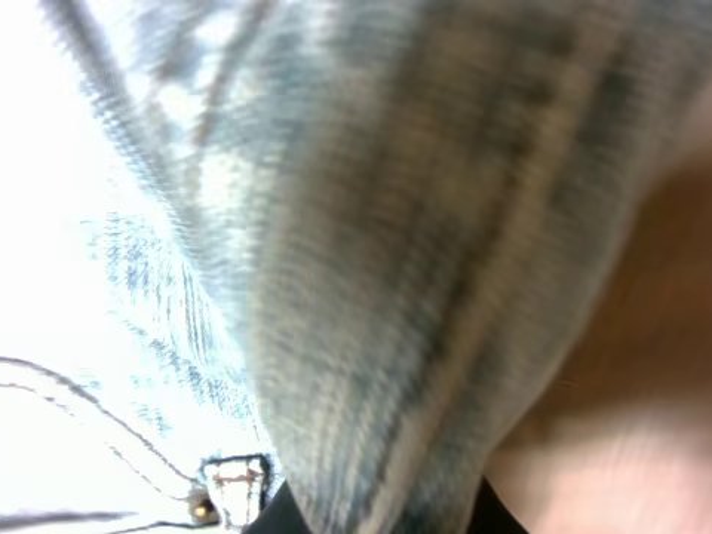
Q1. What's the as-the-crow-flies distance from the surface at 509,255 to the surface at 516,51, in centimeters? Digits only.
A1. 4.7

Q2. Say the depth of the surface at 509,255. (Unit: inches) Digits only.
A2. 4.5

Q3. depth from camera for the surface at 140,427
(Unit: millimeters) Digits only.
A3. 143

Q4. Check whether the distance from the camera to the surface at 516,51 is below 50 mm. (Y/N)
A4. N.

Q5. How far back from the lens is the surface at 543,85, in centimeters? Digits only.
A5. 10.6

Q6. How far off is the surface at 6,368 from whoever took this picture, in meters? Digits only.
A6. 0.147

